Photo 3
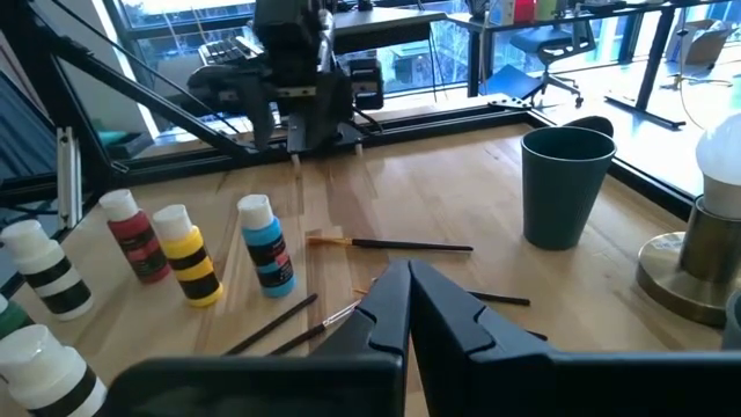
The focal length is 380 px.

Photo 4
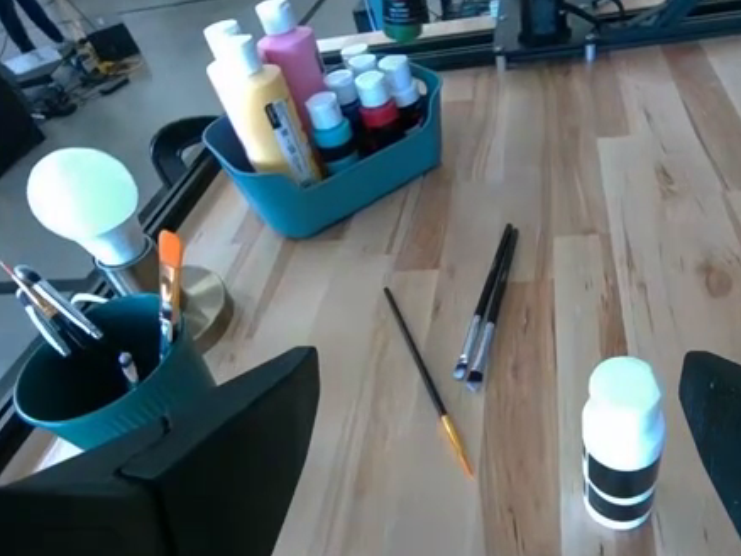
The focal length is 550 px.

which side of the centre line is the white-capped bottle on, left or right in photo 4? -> right
